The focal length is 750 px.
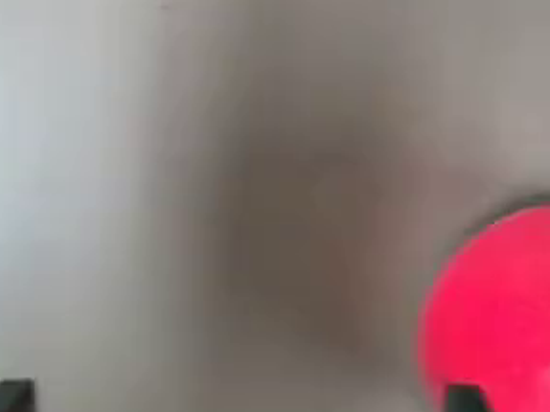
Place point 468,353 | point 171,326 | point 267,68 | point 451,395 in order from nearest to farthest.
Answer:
1. point 451,395
2. point 468,353
3. point 267,68
4. point 171,326

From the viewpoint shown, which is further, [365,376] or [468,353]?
[365,376]

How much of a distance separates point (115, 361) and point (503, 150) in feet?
0.97

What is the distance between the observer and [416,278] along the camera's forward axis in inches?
20.01

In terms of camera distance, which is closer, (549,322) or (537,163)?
(549,322)

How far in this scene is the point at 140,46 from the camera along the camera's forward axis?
0.46 m

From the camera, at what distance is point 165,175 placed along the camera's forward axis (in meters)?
0.48

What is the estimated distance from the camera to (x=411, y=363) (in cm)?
52.3

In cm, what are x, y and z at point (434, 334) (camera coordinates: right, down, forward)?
(10.4, 8.3, 48.9)

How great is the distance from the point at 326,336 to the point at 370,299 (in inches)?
1.54

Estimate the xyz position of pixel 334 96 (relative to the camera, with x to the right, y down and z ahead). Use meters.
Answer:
(0.038, -0.071, 0.475)

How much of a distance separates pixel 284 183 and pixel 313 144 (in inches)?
1.23

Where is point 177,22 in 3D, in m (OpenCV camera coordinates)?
(-0.061, -0.115, 0.458)

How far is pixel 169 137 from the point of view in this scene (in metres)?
0.47

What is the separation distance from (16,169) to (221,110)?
0.14m

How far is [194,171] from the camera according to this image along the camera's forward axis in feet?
1.58

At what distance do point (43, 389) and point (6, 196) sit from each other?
5.32 inches

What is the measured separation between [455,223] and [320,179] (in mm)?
96

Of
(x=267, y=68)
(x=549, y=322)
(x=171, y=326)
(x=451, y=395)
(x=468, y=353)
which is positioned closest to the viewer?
(x=451, y=395)

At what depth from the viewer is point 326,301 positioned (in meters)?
0.51

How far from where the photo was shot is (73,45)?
457mm

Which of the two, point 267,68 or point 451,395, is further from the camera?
point 267,68

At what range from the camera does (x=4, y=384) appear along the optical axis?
142 mm
